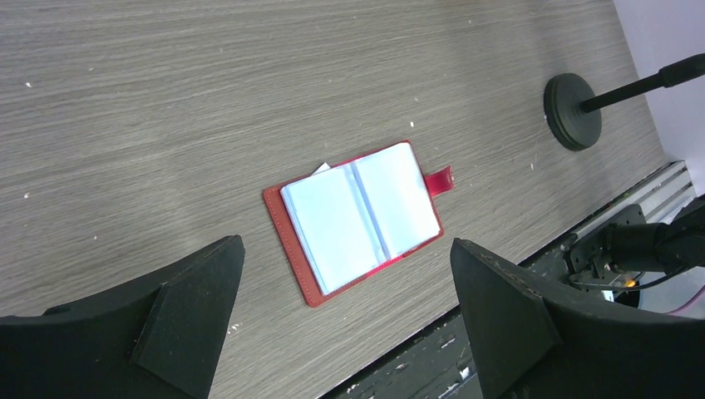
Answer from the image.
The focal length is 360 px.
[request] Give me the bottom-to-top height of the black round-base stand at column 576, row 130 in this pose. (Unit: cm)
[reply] 1.8
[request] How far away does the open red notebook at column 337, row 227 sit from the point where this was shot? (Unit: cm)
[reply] 30.9
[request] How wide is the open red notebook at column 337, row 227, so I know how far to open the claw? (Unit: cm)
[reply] 10.2
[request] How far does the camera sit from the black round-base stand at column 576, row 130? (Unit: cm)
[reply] 47.8
